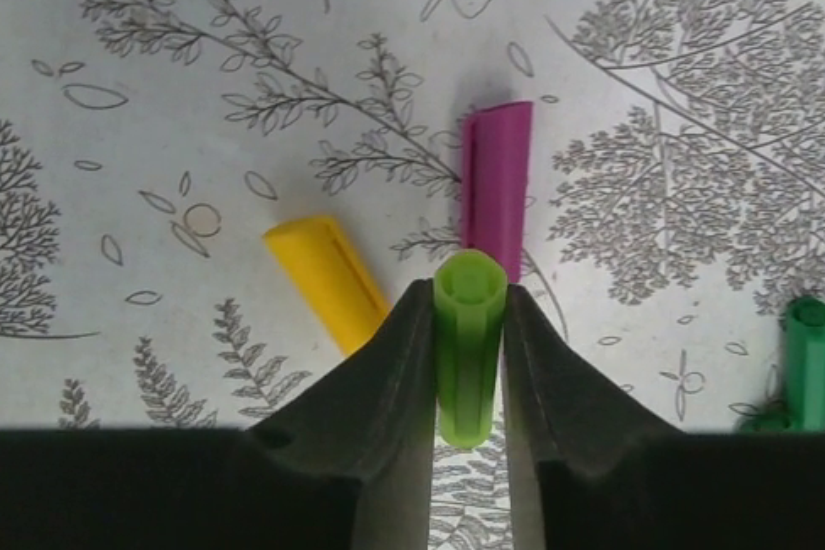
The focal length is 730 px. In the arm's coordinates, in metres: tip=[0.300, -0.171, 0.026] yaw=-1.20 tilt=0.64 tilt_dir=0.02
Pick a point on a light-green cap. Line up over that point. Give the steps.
Light-green cap: pixel (470, 346)
Spot straight below the gripper: (453, 265)
Error right in the picture ≈ -0.006 m, ignoring height (the point only appears right of the landing spot because of the viewpoint)
Error up in the picture ≈ 0.001 m
Picture right, in the arm's axes = (cos(yaw), sin(yaw)) = (cos(-1.20), sin(-1.20)) = (0.362, -0.932)
Picture up, in the arm's axes = (-sin(yaw), cos(yaw)) = (0.932, 0.362)
Move = error right × picture right + error up × picture up = -0.006 × (0.362, -0.932) + 0.001 × (0.932, 0.362) = (-0.001, 0.006) m
New position = tip + move = (0.300, -0.171) + (-0.001, 0.006) = (0.299, -0.165) m
Length of the move = √((-0.001)² + 0.006²) = 0.006 m
Lined up to begin with (within 0.02 m)? 0.006 < 0.02, so yes
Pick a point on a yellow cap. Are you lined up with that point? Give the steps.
Yellow cap: pixel (328, 283)
Spot straight below the gripper: (453, 265)
Error right in the picture ≈ -0.028 m
Error up in the picture ≈ 0.001 m
Picture right, in the arm's axes = (cos(yaw), sin(yaw)) = (cos(-1.20), sin(-1.20)) = (0.362, -0.932)
Picture up, in the arm's axes = (-sin(yaw), cos(yaw)) = (0.932, 0.362)
Move = error right × picture right + error up × picture up = -0.028 × (0.362, -0.932) + 0.001 × (0.932, 0.362) = (-0.009, 0.026) m
New position = tip + move = (0.300, -0.171) + (-0.009, 0.026) = (0.291, -0.145) m
Length of the move = √((-0.009)² + 0.026²) = 0.028 m
Lined up (within 0.02 m)? 0.028 ≥ 0.02, so no
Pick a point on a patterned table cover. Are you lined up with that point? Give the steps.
Patterned table cover: pixel (19, 49)
Spot straight below the gripper: (453, 265)
Error right in the picture ≈ -0.084 m
Error up in the picture ≈ 0.050 m
Picture right, in the arm's axes = (cos(yaw), sin(yaw)) = (cos(-1.20), sin(-1.20)) = (0.362, -0.932)
Picture up, in the arm's axes = (-sin(yaw), cos(yaw)) = (0.932, 0.362)
Move = error right × picture right + error up × picture up = -0.084 × (0.362, -0.932) + 0.050 × (0.932, 0.362) = (0.016, 0.096) m
New position = tip + move = (0.300, -0.171) + (0.016, 0.096) = (0.316, -0.075) m
Length of the move = √(0.016² + 0.096²) = 0.097 m
Lined up (within 0.02 m)? 0.097 ≥ 0.02, so no
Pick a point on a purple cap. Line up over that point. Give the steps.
Purple cap: pixel (497, 188)
Spot straight below the gripper: (453, 265)
Error right in the picture ≈ 0.008 m
Error up in the picture ≈ 0.021 m
Picture right, in the arm's axes = (cos(yaw), sin(yaw)) = (cos(-1.20), sin(-1.20)) = (0.362, -0.932)
Picture up, in the arm's axes = (-sin(yaw), cos(yaw)) = (0.932, 0.362)
Move = error right × picture right + error up × picture up = 0.008 × (0.362, -0.932) + 0.021 × (0.932, 0.362) = (0.022, 0.000) m
New position = tip + move = (0.300, -0.171) + (0.022, 0.000) = (0.322, -0.171) m
Length of the move = √(0.022² + 0.000²) = 0.022 m
Lined up to begin with (within 0.02 m)? 0.022 ≥ 0.02, so no
